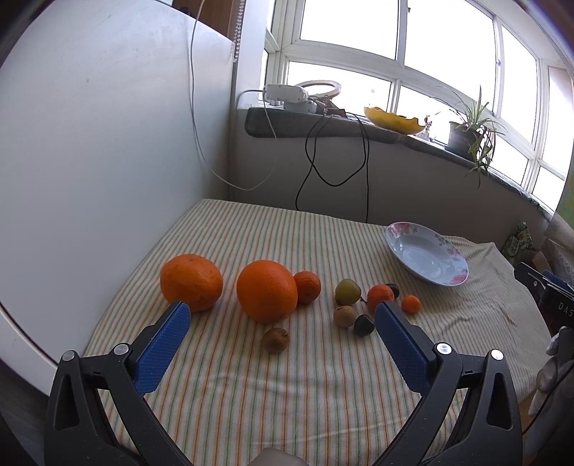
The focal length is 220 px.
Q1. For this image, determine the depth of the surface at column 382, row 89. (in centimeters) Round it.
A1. About 102 cm from the camera.

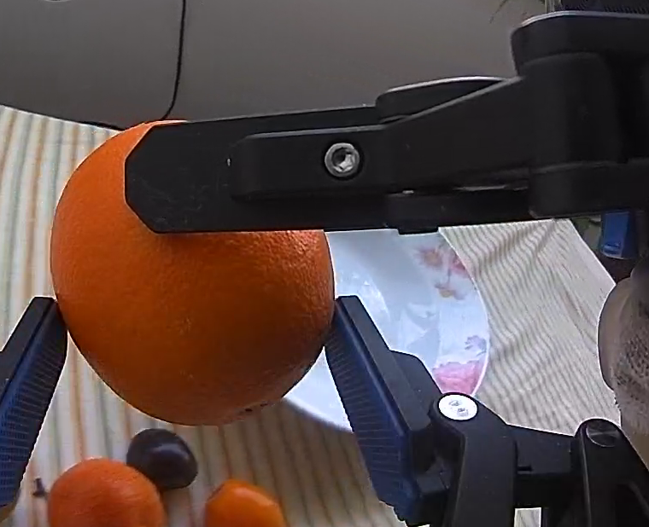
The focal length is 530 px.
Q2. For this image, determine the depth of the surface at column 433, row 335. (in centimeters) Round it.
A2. About 28 cm from the camera.

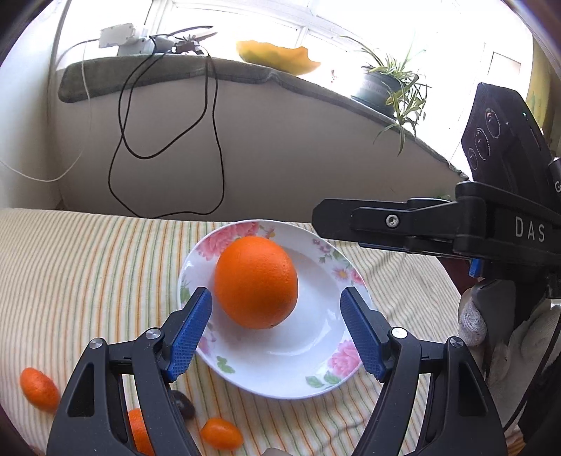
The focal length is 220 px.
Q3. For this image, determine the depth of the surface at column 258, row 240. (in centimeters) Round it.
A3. About 16 cm from the camera.

